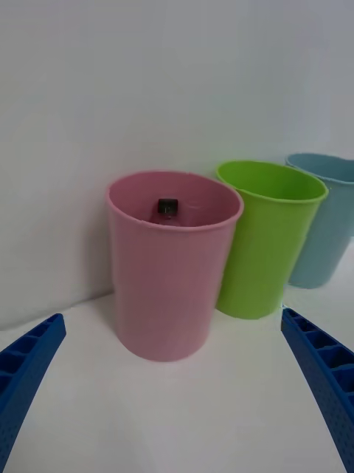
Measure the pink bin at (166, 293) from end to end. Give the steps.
Real size ≈ 26.4 cm
Opposite edges: (132, 351), (183, 172)
Apparent size = √((183 − 132)² + (351 − 172)²) = 186 px
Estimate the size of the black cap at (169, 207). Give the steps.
Real size ≈ 2.7 cm
Opposite edges: (158, 207), (177, 207)
Apparent size = 177 − 158 = 19 px
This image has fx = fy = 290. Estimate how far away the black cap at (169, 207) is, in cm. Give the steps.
Distance from the camera = focal length × real size / apparent size = 290 × 2.7 / 19 = 41.2 cm
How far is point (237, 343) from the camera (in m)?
0.440
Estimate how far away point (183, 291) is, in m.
0.336
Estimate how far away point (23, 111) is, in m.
0.315
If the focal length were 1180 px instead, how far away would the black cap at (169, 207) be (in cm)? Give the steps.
Distance from the camera = focal length × real size / apparent size = 1180 × 2.7 / 19 = 167.7 cm
